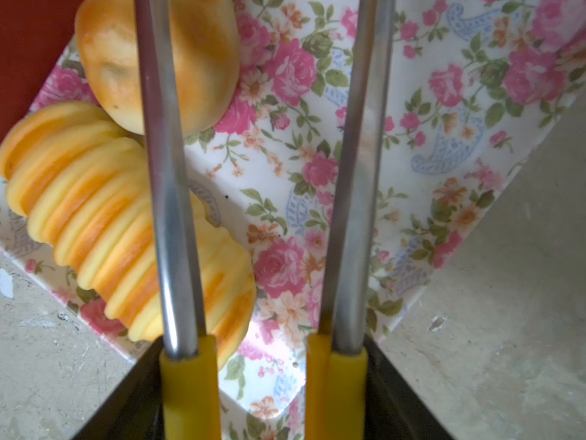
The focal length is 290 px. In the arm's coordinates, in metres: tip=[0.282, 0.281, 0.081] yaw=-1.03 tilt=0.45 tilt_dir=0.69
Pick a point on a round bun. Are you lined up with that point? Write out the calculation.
Round bun: pixel (202, 17)
Where the gripper would land: (270, 278)
Offset right in the image: about -0.026 m
Offset up in the image: about 0.111 m
Image right, in the arm's axes = (cos(yaw), sin(yaw)) = (cos(-1.03), sin(-1.03)) = (0.515, -0.857)
Image up, in the arm's axes = (-sin(yaw), cos(yaw)) = (0.857, 0.515)
Move = offset right * image right + offset up * image up = -0.026 * (0.515, -0.857) + 0.111 * (0.857, 0.515) = (0.082, 0.079) m
New position = tip + move = (0.282, 0.281) + (0.082, 0.079) = (0.364, 0.360) m
Distance to move = sqrt(0.082^2 + 0.079^2) = 0.114 m
Lined up (within 0.02 m)? 0.114 >= 0.02, so no
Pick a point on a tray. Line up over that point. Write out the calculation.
Tray: pixel (522, 1)
Where the gripper would land: (270, 278)
Offset right in the image: about 0.124 m
Offset up in the image: about 0.134 m
Image right, in the arm's axes = (cos(yaw), sin(yaw)) = (cos(-1.03), sin(-1.03)) = (0.515, -0.857)
Image up, in the arm's axes = (-sin(yaw), cos(yaw)) = (0.857, 0.515)
Move = offset right * image right + offset up * image up = 0.124 * (0.515, -0.857) + 0.134 * (0.857, 0.515) = (0.179, -0.037) m
New position = tip + move = (0.282, 0.281) + (0.179, -0.037) = (0.461, 0.244) m
Distance to move = sqrt(0.179^2 + (-0.037)^2) = 0.183 m
Lined up already (within 0.02 m)? 0.183 >= 0.02, so no
